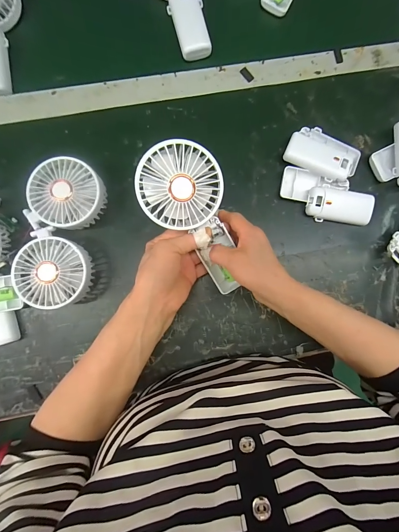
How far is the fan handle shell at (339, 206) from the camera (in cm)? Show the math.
Opposite edges: (306, 202), (373, 211)
Actual span ≈ 9.4 cm
Apparent span = √((373 - 306)² + (211 - 202)²) = 68 px
Focal length ≈ 260 px
Distance = focal length · actual span / apparent span = 260 · 9.4 / 68 = 35.9 cm
